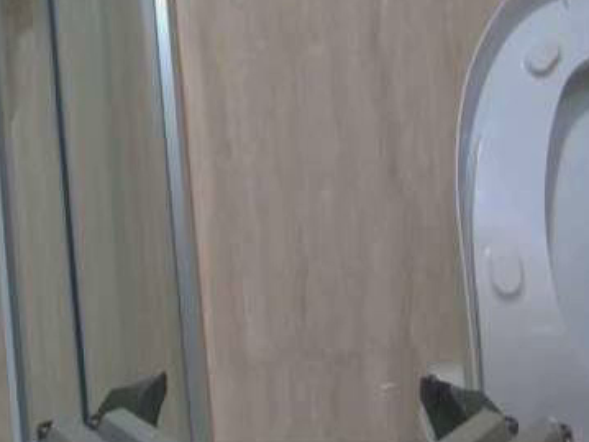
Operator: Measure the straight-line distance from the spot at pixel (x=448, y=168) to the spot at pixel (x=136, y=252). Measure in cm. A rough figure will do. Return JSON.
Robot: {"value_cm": 52}
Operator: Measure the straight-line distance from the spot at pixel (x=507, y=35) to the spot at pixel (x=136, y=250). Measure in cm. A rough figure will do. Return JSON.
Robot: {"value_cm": 58}
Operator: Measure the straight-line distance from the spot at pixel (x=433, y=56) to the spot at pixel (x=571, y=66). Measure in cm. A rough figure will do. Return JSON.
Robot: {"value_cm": 31}
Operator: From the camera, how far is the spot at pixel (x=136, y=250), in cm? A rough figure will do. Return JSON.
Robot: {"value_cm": 83}
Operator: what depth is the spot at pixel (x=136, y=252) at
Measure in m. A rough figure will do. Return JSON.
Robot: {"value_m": 0.83}
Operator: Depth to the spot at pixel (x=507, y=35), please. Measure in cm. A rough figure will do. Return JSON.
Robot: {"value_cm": 69}
